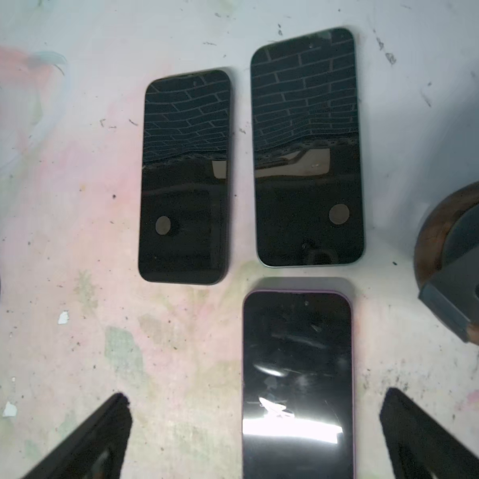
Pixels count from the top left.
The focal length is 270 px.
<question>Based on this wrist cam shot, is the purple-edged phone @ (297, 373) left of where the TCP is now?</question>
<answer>No.</answer>
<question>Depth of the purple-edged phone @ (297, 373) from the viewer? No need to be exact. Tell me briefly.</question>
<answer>About 7 inches.</answer>
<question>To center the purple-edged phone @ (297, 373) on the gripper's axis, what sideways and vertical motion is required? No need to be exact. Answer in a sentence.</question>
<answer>Go 1 inch to the right and 2 inches down.</answer>
